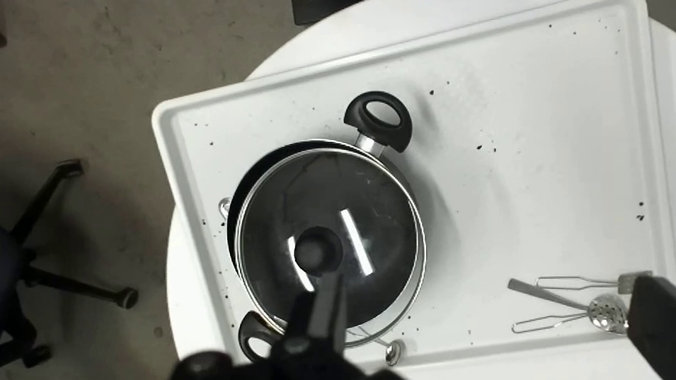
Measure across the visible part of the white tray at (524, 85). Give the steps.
True span: about 43.9 cm
Edges: (394, 45), (473, 355)
Apparent span = sqrt((473 - 394)^2 + (355 - 45)^2) = 320 px
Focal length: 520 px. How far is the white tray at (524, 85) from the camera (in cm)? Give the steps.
Depth = focal length * true span / apparent span = 520 * 43.9 / 320 = 71.3 cm
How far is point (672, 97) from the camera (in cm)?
63.1
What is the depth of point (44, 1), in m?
1.613
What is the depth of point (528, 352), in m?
0.728
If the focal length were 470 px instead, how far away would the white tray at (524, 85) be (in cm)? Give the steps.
Depth = focal length * true span / apparent span = 470 * 43.9 / 320 = 64.5 cm
